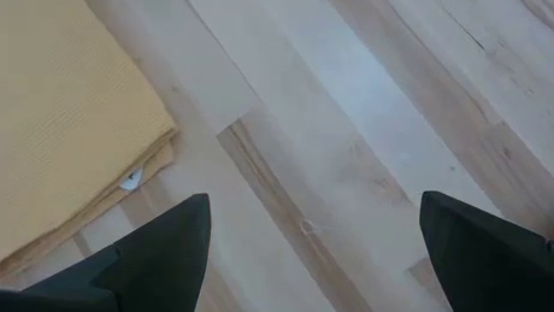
Input: Find the distance between the spot at (320, 271) and the camera.
Output: 27.7 cm.
Input: How far is the spot at (320, 271) located from the spot at (428, 151)?
Output: 11.4 cm.
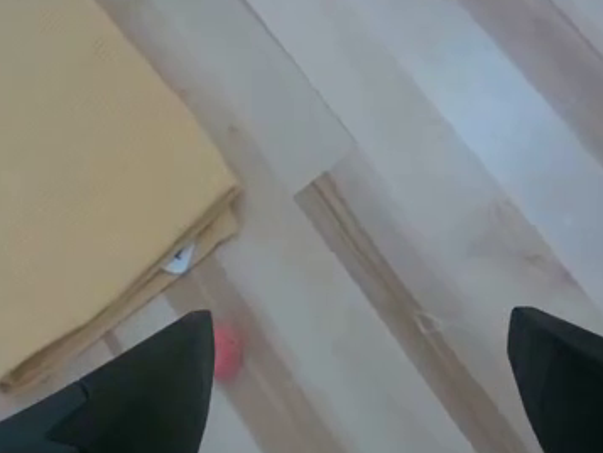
Input: Find the distance between the spot at (225, 244) and the camera.
Output: 30.1 cm.
Input: How far is the spot at (313, 88) located from the spot at (372, 16)?
Output: 5.1 cm.
